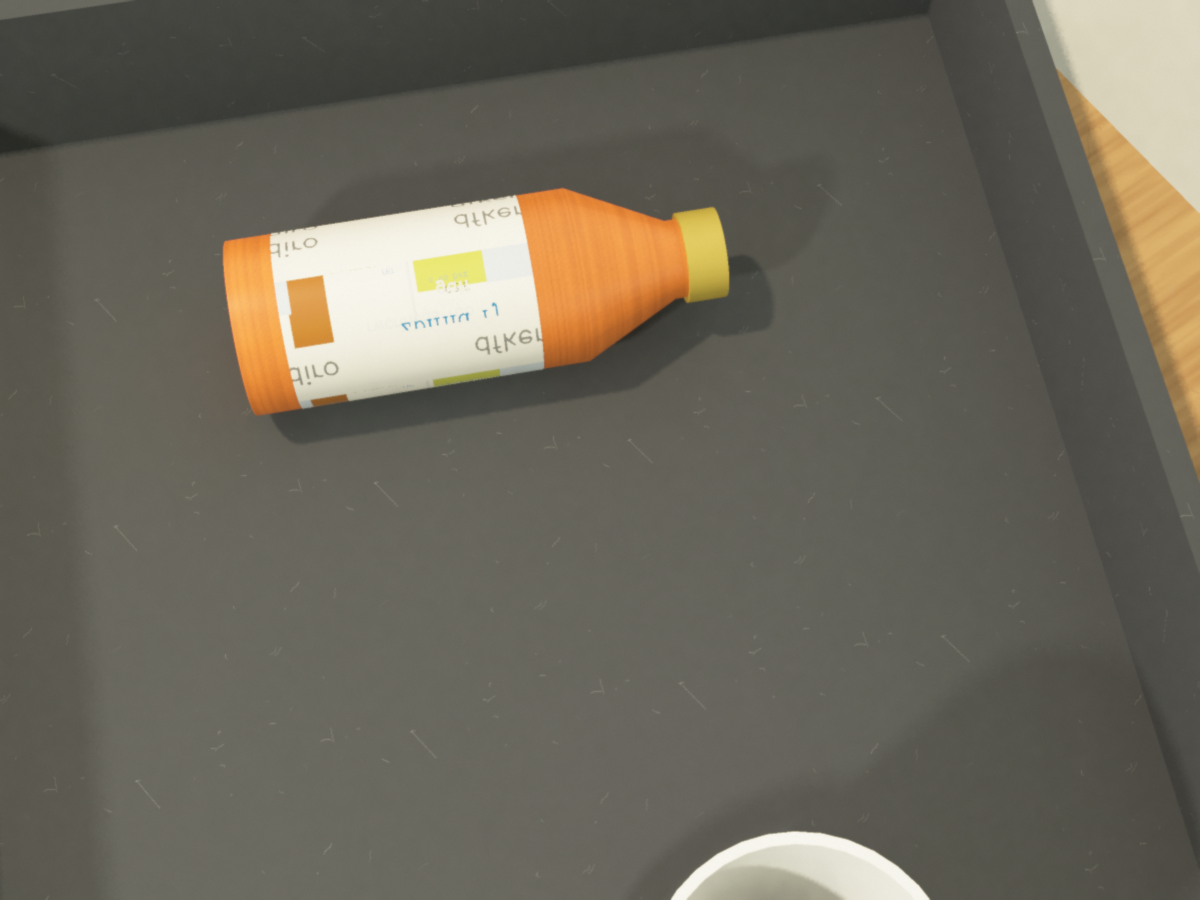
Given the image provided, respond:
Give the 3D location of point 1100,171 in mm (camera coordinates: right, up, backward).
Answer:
(181, 101, -651)

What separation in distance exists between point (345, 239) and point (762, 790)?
0.216 meters

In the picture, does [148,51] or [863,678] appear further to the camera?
[148,51]

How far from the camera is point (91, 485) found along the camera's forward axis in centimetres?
59.6

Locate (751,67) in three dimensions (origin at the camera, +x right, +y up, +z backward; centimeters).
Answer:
(5.6, 14.1, -66.5)

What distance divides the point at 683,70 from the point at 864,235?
94 mm

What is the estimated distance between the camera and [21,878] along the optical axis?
1.785ft

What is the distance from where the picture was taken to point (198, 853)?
1.796 ft

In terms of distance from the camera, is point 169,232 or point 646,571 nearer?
point 646,571

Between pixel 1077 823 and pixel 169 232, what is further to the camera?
pixel 169 232

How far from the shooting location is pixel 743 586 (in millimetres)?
583

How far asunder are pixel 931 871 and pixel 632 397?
18.2cm

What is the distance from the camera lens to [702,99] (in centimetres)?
65.9

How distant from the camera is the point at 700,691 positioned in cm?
56.9

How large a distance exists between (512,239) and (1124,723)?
0.804 feet

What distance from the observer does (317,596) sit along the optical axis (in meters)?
0.581

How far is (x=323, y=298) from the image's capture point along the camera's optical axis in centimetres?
56.1

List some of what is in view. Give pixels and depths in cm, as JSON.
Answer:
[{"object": "bottle", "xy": [455, 293], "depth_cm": 56.4}]
